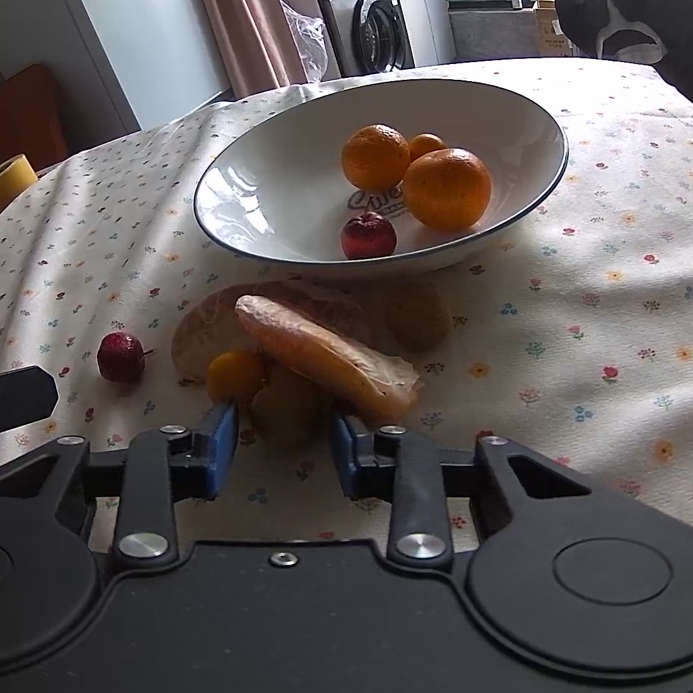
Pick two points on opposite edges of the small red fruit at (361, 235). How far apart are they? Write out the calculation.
Real size: about 2.5 cm
Endpoints: (341, 237), (395, 232)
Apparent size = sqrt((395 - 341)^2 + (237 - 232)^2) = 54 px
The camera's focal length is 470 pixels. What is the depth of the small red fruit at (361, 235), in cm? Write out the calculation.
Depth = focal length * real size / apparent size = 470 * 2.5 / 54 = 21.8 cm
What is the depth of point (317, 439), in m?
0.17
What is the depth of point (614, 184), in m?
0.21
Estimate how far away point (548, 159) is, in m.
0.20
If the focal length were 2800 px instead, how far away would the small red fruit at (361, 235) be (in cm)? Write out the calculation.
Depth = focal length * real size / apparent size = 2800 * 2.5 / 54 = 129.6 cm
